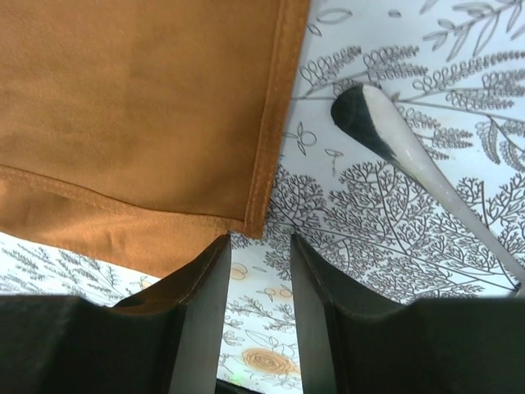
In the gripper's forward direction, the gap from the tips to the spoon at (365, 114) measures 0.3 inches.
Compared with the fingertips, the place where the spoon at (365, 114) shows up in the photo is higher.
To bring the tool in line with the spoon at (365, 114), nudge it right.
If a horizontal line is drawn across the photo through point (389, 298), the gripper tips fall above it.
